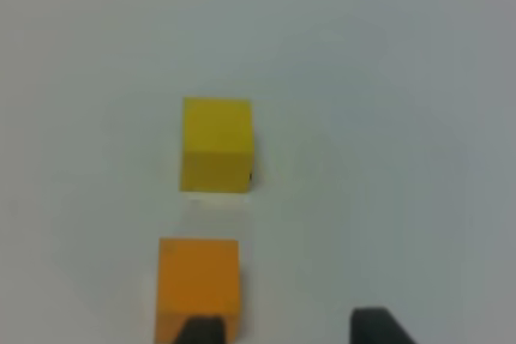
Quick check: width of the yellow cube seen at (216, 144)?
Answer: 3.9 cm
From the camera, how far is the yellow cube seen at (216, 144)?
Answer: 40.4 cm
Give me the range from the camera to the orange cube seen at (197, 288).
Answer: 35.2 cm
